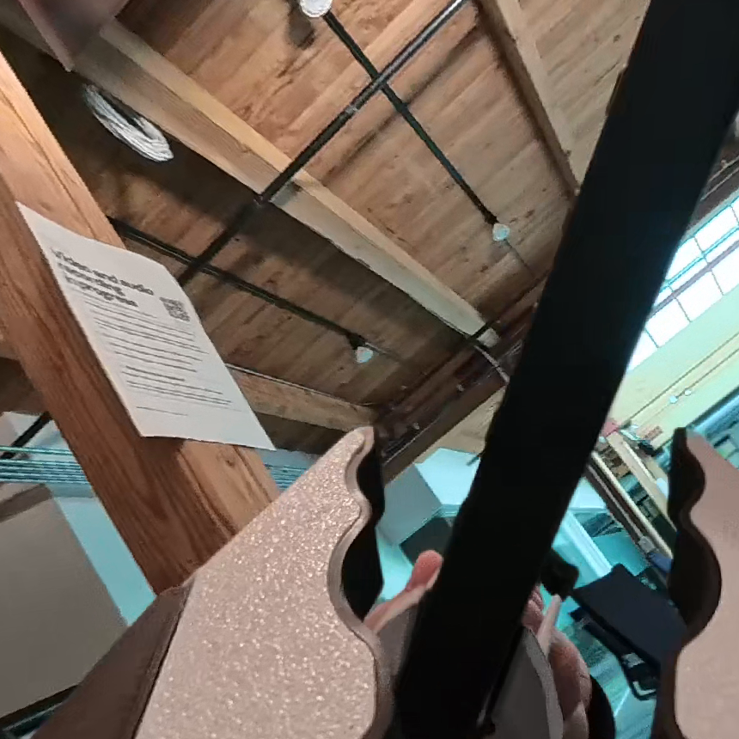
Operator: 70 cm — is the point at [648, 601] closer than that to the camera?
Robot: No.
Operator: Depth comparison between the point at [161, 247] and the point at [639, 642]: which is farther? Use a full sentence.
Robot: Depth comparison of the point at [161, 247] and the point at [639, 642]: the farther is the point at [161, 247].
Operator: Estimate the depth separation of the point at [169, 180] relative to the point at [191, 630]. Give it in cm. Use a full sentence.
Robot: The distance from the camera to the point at [169, 180] exceeds that to the point at [191, 630] by 339 cm.
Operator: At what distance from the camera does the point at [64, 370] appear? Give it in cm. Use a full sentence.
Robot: The photo places the point at [64, 370] at a depth of 120 cm.
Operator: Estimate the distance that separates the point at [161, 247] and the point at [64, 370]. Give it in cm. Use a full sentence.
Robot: A straight line from the point at [161, 247] to the point at [64, 370] would be 259 cm long.
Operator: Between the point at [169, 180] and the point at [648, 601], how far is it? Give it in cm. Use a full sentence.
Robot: Measured point to point, the point at [648, 601] and the point at [169, 180] are 280 cm apart.
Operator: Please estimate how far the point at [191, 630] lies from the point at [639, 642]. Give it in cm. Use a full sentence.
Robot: The point at [191, 630] and the point at [639, 642] are 138 cm apart.
